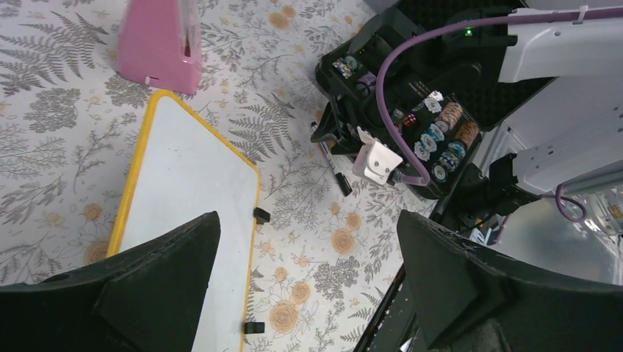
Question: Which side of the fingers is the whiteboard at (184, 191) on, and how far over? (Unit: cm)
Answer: 11.9 centimeters to the left

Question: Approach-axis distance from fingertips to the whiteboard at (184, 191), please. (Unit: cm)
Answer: 9.9 centimeters

